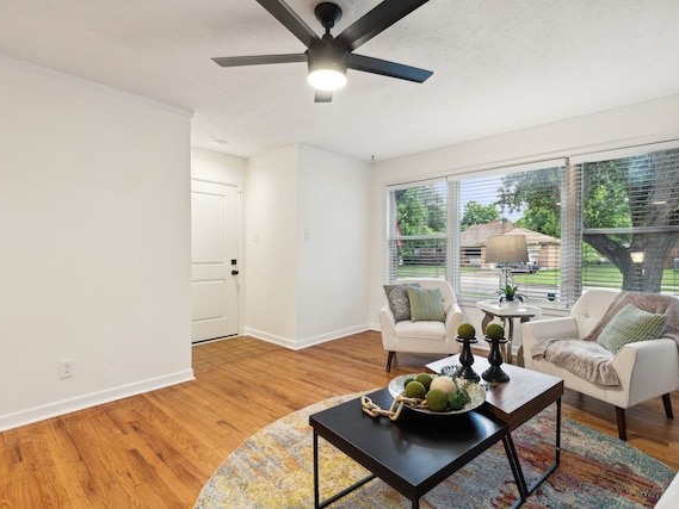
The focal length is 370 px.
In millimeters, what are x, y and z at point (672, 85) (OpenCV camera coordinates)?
(2623, -1335, 2800)

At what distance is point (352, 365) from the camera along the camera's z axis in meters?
3.72

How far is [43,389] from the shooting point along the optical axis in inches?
106

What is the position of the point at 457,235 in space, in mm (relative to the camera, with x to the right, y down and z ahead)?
(1490, -240, 4568)

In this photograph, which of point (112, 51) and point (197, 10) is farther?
point (112, 51)

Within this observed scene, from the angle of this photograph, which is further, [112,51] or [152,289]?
[152,289]

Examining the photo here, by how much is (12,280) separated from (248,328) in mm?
2862

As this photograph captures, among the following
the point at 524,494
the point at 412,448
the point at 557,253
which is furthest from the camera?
the point at 557,253

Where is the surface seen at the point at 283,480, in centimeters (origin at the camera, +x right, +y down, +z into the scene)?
(-29, 116, 190)

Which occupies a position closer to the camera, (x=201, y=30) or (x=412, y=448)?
(x=412, y=448)

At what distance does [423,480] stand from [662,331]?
91.4 inches

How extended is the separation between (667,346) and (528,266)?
1686 mm

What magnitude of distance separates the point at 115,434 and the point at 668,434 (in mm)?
3552

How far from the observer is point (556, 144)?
12.1 ft

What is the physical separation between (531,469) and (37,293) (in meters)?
3.36

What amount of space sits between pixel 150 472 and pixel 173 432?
0.44 metres

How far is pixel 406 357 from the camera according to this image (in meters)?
4.00

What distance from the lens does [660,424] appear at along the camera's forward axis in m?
2.39

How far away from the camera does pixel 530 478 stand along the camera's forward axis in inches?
73.1

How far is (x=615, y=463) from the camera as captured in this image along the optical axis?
1964 millimetres

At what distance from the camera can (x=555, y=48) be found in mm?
2306

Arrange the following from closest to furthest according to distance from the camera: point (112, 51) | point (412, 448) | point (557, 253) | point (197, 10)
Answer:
1. point (412, 448)
2. point (197, 10)
3. point (112, 51)
4. point (557, 253)

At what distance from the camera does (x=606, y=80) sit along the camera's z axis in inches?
107
